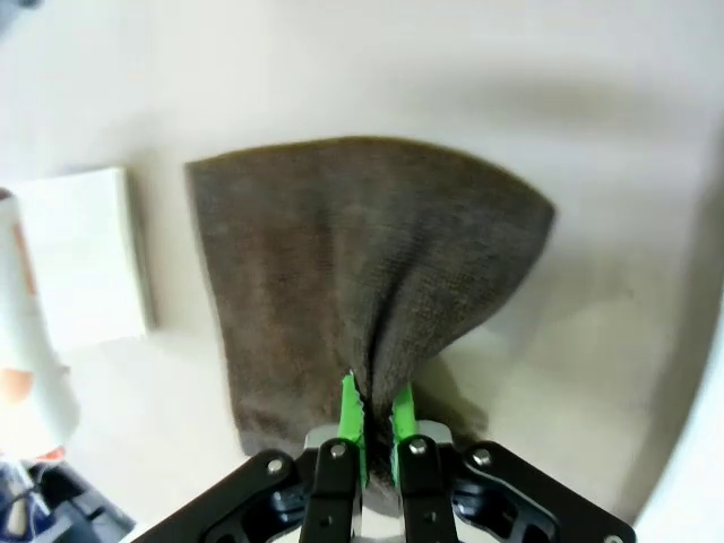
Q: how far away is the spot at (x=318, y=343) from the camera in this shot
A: 17.5 centimetres
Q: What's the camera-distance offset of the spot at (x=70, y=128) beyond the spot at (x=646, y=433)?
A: 9.7 centimetres
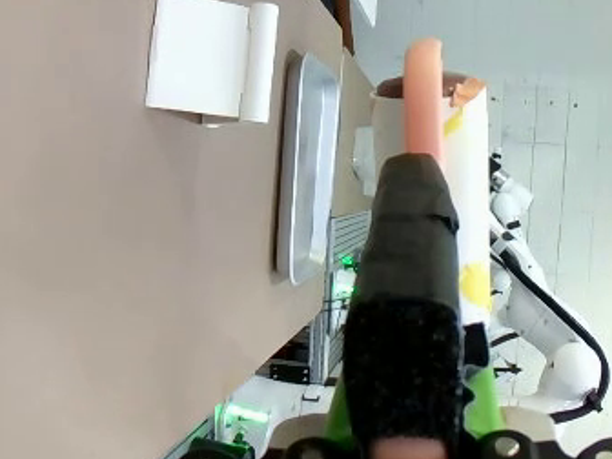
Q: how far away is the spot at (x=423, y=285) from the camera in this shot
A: 11.0 centimetres
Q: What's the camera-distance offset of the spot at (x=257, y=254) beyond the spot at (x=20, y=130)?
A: 52.3 centimetres
